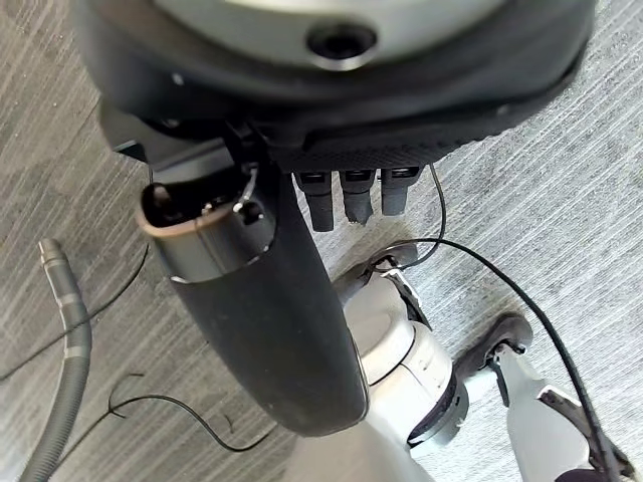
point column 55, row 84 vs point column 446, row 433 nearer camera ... point column 446, row 433
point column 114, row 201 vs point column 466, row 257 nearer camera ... point column 466, row 257
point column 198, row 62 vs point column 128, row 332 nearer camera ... point column 198, row 62
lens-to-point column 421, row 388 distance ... 0.213 m
